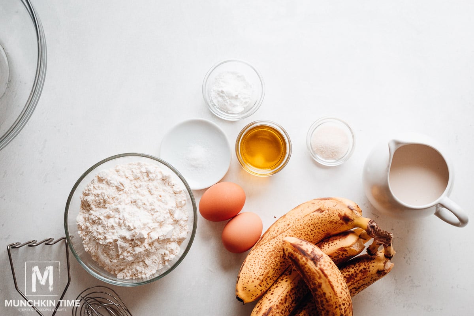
**Tell me if the small glass bowl of sugar at (233,89) is wider than 5cm. Return a boolean.**
True

**Tell me if the white ceramic pitcher is wider than 20cm. Return a boolean.**
False

**Tell me if the white ceramic bowl of salt at (197,152) is wider than 20cm. Return a boolean.**
False

**Tell me if the glass mixing bowl at (76,209) is wider than 7cm. Return a boolean.**
True

**Tell me if the banana with brown spot at (305,228) is wider than 6cm. Return a boolean.**
False

**What distance is the white ceramic pitcher from the camera at (centimeters)?**
~45.4cm.

